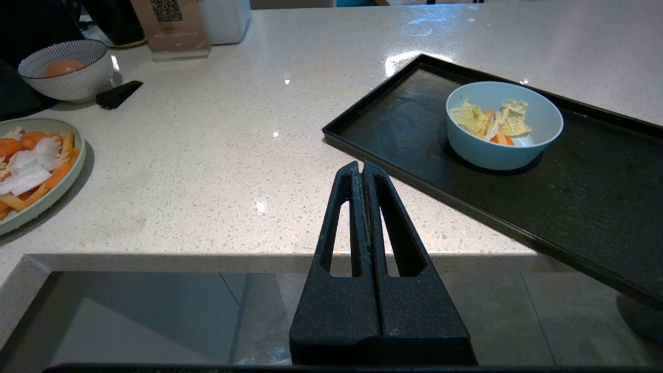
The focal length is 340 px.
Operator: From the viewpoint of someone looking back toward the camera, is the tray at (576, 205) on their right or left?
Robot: Left.
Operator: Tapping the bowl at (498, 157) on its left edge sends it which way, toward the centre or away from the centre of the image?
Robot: Away from the centre.
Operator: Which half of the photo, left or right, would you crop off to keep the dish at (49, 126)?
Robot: Right.
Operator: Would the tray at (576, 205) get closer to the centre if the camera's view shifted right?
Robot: Yes.
